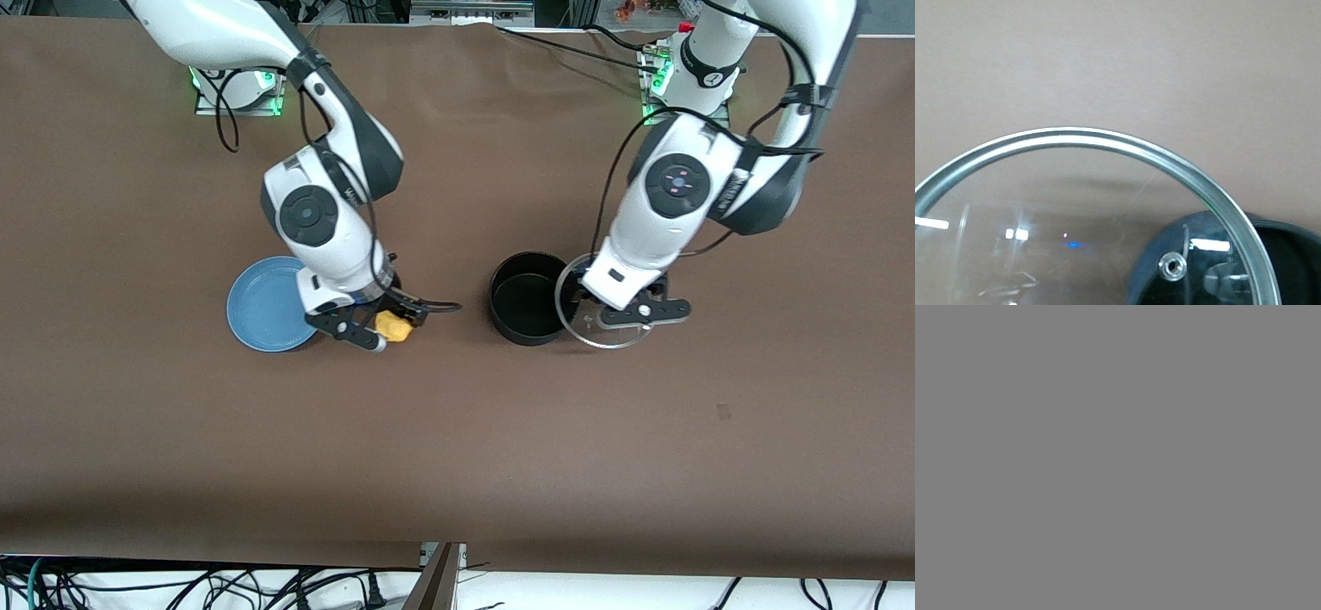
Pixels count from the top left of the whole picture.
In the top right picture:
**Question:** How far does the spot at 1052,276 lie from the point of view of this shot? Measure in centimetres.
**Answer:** The camera is 28.6 cm from the spot at 1052,276.

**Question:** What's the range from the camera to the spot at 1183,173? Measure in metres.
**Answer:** Its depth is about 0.170 m.

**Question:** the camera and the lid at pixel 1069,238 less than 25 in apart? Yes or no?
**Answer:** Yes

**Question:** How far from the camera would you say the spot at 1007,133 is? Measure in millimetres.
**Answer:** The camera is 332 mm from the spot at 1007,133.

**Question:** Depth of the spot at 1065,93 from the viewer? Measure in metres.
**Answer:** About 0.333 m from the camera.

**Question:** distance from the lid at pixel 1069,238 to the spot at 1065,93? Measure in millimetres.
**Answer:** Somewhere around 120 mm.

